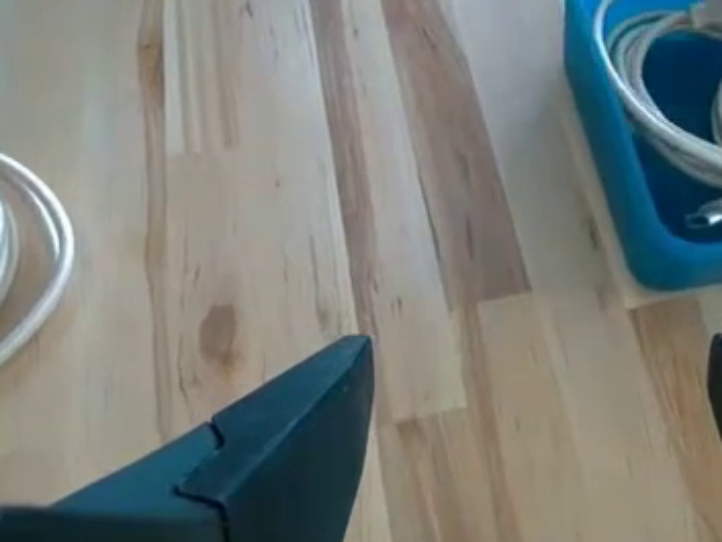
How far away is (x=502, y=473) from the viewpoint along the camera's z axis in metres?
0.294

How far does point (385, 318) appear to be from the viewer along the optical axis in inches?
13.06

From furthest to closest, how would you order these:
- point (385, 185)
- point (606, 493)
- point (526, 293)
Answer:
point (385, 185), point (526, 293), point (606, 493)

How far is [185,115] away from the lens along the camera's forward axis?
39.7 cm

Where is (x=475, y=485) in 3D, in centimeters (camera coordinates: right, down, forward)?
(5.1, 9.5, 29.4)

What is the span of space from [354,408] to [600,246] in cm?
27.2

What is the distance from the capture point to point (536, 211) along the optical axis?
348 millimetres

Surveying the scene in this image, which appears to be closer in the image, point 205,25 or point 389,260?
point 389,260

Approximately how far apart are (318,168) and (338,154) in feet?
0.046

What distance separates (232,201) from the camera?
0.369 meters

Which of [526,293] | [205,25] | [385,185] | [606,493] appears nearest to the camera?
[606,493]

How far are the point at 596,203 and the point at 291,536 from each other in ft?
1.013

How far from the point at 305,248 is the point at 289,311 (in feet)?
0.116

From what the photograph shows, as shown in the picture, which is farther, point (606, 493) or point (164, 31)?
point (164, 31)

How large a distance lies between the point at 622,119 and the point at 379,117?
145 millimetres

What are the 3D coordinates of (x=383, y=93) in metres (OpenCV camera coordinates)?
(0.014, -0.105, 0.391)

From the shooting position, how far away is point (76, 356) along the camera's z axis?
34.1cm

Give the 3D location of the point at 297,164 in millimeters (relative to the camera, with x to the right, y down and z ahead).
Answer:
(-33, -59, 376)

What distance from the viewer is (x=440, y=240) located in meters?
0.347

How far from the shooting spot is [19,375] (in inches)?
13.39

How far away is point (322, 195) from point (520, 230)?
0.355 ft

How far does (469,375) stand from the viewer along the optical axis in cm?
31.5

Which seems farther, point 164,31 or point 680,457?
point 164,31
